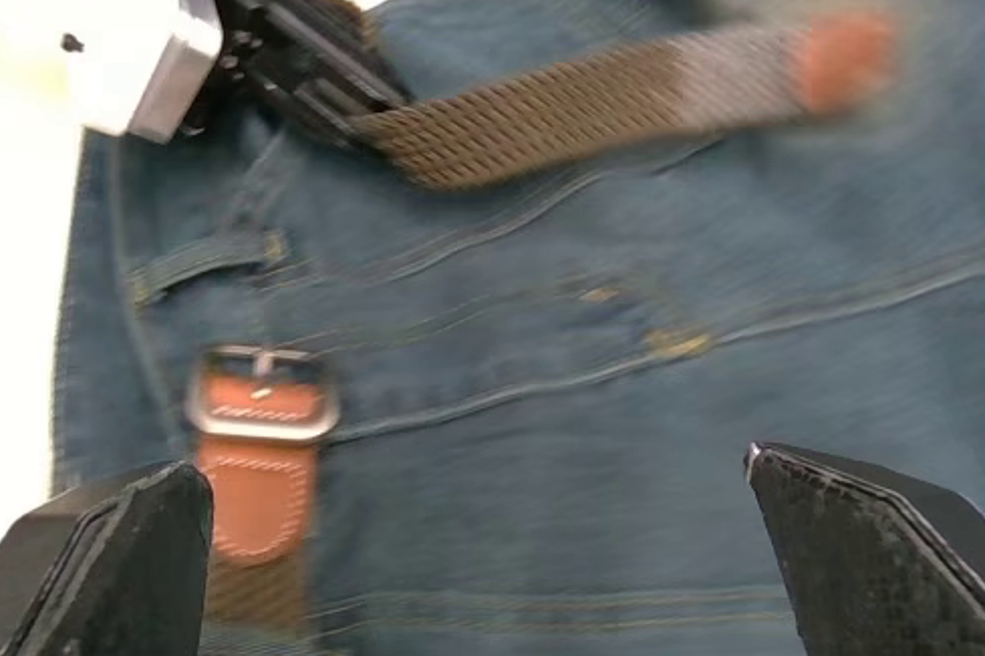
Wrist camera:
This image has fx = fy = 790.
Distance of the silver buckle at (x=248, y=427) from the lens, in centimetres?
23.0

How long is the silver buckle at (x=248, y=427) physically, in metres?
0.045

